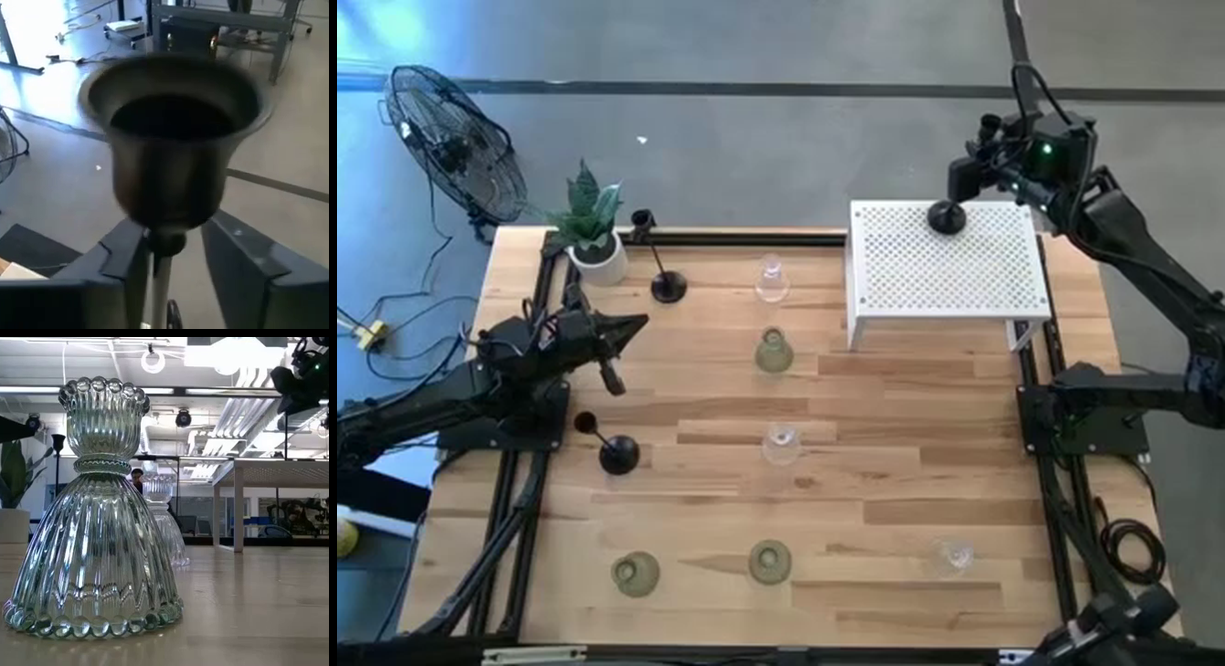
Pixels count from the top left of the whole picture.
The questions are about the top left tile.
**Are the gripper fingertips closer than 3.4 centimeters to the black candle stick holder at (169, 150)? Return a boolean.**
false

